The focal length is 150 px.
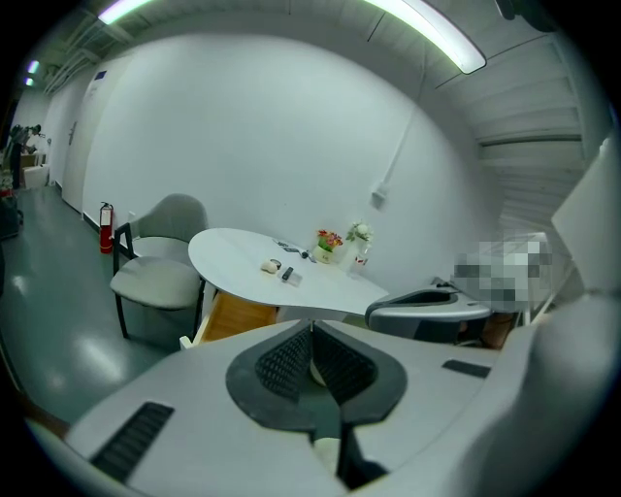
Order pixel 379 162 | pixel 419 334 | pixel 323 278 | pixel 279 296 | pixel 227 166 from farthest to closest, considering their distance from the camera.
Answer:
1. pixel 379 162
2. pixel 227 166
3. pixel 323 278
4. pixel 279 296
5. pixel 419 334

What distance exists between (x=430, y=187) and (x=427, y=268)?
730 mm

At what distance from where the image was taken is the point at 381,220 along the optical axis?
3.202 feet

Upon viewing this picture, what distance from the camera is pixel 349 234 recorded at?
3.089 feet

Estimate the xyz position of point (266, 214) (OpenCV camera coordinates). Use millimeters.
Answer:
(-269, -210, 882)

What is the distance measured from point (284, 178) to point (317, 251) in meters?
0.49

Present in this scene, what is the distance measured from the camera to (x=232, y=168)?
2.538 feet

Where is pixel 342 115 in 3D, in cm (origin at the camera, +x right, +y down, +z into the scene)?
(20.8, -84.9, 73.6)

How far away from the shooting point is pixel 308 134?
0.76m

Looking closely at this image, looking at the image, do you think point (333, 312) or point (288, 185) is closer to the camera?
point (333, 312)

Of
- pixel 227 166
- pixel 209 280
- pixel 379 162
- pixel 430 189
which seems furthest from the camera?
pixel 430 189

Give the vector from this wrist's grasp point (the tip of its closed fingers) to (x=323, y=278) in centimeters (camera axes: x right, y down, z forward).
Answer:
(6.0, 9.5, 58.7)

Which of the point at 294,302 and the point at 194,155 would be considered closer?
the point at 294,302

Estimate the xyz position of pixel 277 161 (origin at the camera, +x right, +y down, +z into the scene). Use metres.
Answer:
(-0.195, -0.516, 0.795)

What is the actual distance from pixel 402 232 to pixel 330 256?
2.032 ft

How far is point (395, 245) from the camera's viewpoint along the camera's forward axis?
1.04 metres

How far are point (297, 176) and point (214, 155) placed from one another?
0.55m

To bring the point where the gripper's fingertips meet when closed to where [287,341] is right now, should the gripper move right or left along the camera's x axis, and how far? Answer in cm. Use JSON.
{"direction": "left", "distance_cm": 2.0}

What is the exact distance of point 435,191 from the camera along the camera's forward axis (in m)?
0.95

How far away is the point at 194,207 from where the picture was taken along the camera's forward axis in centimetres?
72.6

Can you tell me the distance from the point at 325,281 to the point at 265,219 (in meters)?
0.53

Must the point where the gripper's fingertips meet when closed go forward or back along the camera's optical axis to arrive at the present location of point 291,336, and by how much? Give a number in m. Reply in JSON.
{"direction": "back", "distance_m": 0.030}

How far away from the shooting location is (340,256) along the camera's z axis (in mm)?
990

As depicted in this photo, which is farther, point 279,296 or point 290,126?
point 290,126

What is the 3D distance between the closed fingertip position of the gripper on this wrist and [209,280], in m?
0.35

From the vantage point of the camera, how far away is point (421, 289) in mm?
144

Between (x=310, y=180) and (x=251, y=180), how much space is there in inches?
14.21
